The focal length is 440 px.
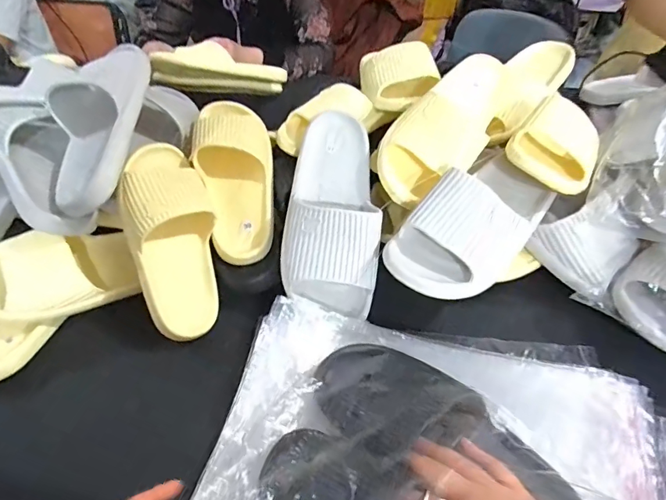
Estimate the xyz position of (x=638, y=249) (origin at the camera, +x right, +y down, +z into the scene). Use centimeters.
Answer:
(36.4, 0.0, 52.7)

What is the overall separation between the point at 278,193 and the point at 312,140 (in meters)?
0.09

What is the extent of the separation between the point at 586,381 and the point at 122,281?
1.803 feet

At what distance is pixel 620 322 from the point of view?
1.569ft

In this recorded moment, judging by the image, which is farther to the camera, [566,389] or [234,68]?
[234,68]

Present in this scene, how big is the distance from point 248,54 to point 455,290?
73.1 centimetres

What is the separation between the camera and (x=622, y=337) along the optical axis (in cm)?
48.7

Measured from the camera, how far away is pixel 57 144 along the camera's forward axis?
1.986ft

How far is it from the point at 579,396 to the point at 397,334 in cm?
18.9

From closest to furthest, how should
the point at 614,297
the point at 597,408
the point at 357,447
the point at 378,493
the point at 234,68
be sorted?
the point at 378,493 < the point at 357,447 < the point at 597,408 < the point at 614,297 < the point at 234,68

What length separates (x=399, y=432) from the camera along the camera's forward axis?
1.183 ft

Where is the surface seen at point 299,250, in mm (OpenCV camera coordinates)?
(-39, 1, 511)

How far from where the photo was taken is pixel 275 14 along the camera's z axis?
1.13 meters

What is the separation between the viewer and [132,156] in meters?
0.53

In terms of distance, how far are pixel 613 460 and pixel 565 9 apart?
227.9cm

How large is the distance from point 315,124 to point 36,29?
124.1 centimetres

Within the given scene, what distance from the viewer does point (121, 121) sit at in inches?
20.30

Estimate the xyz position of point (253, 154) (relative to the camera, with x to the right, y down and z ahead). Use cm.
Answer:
(-10.3, -12.3, 57.3)

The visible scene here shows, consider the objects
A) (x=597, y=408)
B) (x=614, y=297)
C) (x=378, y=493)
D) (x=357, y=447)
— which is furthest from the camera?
(x=614, y=297)

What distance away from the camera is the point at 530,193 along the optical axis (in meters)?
0.54

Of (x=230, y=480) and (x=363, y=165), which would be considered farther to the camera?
(x=363, y=165)

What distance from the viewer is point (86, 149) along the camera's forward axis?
0.54 m

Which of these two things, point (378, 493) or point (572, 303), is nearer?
point (378, 493)
